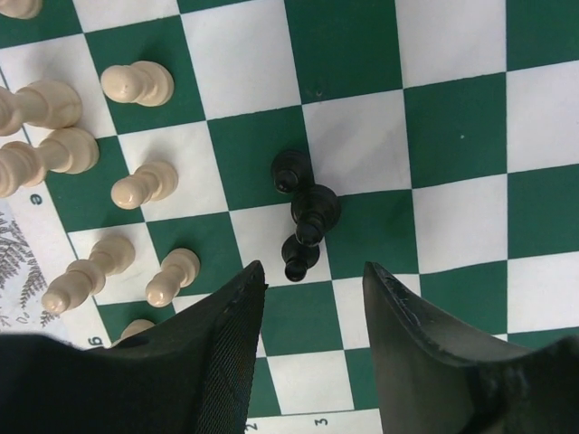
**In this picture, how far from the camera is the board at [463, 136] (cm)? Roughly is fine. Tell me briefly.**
The range from the camera to the board at [463, 136] is 14 centimeters.

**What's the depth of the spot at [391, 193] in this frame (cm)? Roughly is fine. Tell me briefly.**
The depth of the spot at [391, 193] is 15 centimeters.

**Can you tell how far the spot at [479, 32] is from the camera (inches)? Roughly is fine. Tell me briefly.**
Along the camera's viewing axis, the spot at [479, 32] is 5 inches out.

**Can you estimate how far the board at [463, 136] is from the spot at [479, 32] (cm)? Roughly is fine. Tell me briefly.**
The spot at [479, 32] and the board at [463, 136] sit about 4 centimeters from each other.

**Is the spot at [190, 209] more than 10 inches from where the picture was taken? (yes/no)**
No

